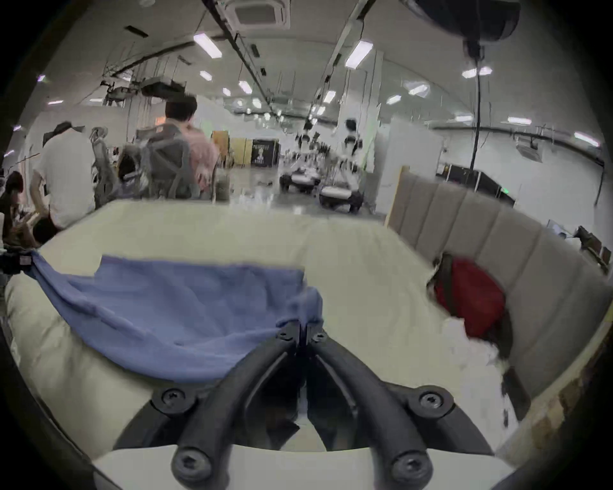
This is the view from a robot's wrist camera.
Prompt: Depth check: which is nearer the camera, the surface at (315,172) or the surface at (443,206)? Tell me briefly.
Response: That would be the surface at (443,206).

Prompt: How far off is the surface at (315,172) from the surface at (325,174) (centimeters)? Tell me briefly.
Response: About 21.9 cm, straight-line.

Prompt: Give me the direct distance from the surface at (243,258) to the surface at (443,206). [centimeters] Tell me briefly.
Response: Roughly 74.9 cm in a straight line.

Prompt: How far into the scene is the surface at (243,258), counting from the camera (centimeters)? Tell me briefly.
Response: Its depth is about 51.5 cm.

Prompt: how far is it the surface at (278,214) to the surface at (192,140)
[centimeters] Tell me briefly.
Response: Somewhere around 67.6 cm.

